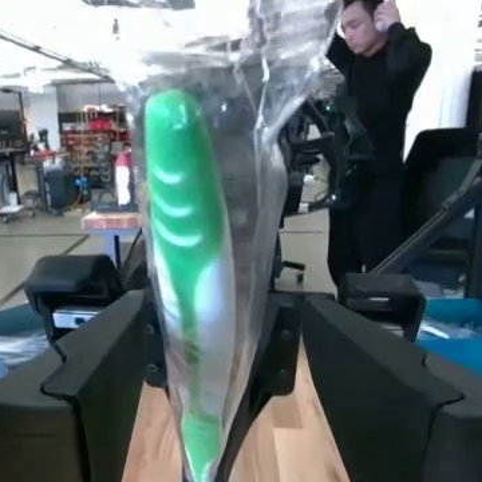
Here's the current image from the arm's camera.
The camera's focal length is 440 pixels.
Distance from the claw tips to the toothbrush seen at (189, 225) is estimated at 0.046 metres.
